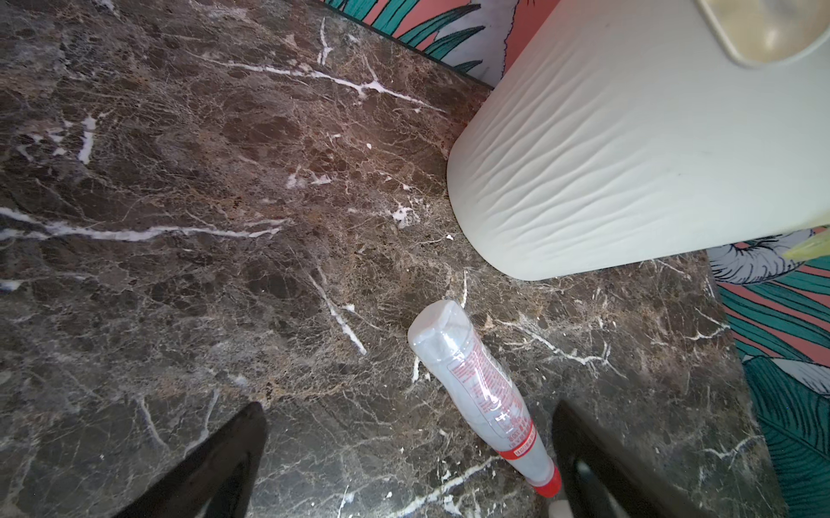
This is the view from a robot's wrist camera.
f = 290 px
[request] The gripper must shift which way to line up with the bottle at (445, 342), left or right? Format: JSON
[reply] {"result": "right"}
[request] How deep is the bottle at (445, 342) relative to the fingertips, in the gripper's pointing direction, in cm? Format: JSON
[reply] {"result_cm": 11.8}
